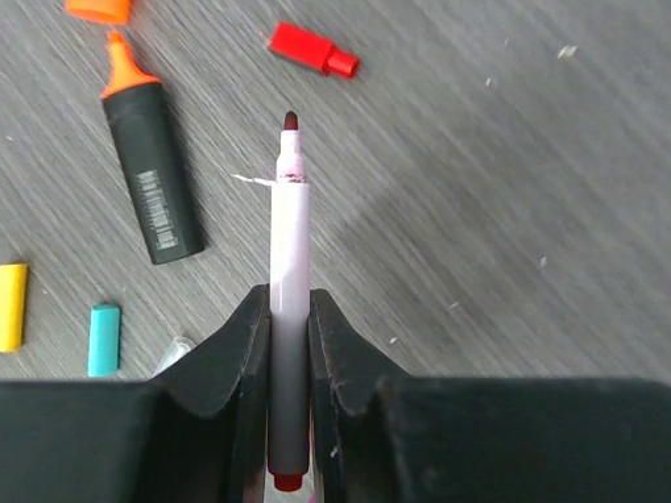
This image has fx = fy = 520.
Question: Give me the direct distance from point <410, 67> to point <108, 50>. Use millimetres. Leave out the unit.
Answer: 132

Question: Under 100 millimetres from the camera, point <108, 50>? Return a boolean.
Answer: false

Question: I need to know: is point <386, 233> over 140 millimetres from the camera? Return a boolean.
Answer: true

Question: For this image, determine the depth of point <410, 67>. Use millimetres. Leave out the unit.
Answer: 198

Question: Point <422, 281> is it farther from camera than point <115, 423>? Return a boolean.
Answer: true

Question: Camera distance of point <211, 225>? Use millimetres. Leave out the unit.
Answer: 217

